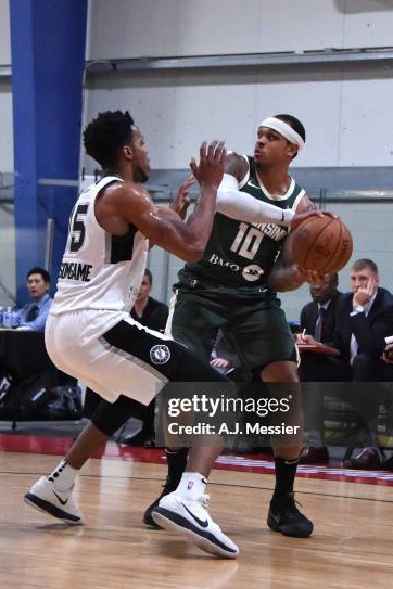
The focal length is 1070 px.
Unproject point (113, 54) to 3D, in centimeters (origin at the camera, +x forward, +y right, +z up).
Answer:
(1388, -108, 311)

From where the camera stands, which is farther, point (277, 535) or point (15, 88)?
point (15, 88)

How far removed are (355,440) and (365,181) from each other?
4253mm

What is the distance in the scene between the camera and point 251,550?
4516mm

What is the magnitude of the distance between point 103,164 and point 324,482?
3.31 metres

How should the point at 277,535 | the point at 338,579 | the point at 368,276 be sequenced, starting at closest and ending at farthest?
the point at 338,579
the point at 277,535
the point at 368,276

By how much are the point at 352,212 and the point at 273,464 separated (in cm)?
416

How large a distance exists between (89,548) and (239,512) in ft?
4.77

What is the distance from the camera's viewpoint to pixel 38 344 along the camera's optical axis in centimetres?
987

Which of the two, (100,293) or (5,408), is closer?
(100,293)

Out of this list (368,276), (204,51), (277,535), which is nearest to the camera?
(277,535)

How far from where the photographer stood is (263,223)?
513 cm

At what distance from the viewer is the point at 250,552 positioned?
447 centimetres

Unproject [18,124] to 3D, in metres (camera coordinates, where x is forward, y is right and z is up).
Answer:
(13.74, -2.28, 2.19)

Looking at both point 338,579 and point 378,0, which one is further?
point 378,0

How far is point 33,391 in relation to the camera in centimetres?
995

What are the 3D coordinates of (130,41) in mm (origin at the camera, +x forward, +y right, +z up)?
(13771, -845, 3257)

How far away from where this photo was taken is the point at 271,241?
525 centimetres

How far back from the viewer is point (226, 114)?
13.2m

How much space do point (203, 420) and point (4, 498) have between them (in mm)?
1664

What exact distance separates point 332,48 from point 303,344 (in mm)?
5152

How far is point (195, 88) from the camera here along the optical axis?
530 inches

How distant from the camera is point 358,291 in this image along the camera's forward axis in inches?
339
